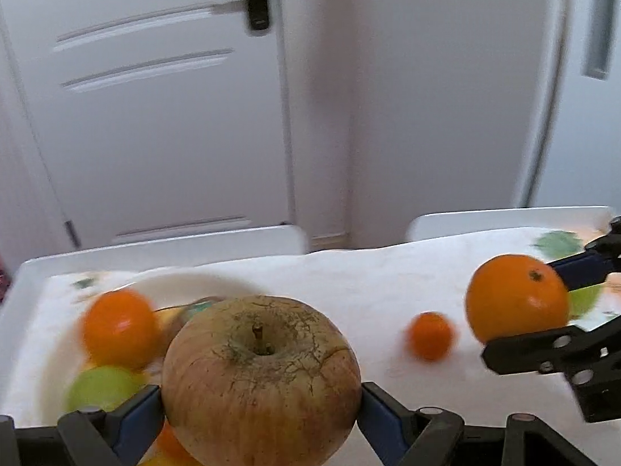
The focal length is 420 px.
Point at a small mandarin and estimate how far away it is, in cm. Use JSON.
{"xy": [432, 335], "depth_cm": 28.8}
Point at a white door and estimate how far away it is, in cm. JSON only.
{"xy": [153, 74], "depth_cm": 102.0}
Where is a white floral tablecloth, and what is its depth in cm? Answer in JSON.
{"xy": [380, 289], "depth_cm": 35.7}
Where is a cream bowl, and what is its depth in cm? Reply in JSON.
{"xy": [51, 352], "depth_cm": 29.3}
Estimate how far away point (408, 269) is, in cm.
37.2
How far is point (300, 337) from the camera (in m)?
0.137
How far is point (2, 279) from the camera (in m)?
0.501
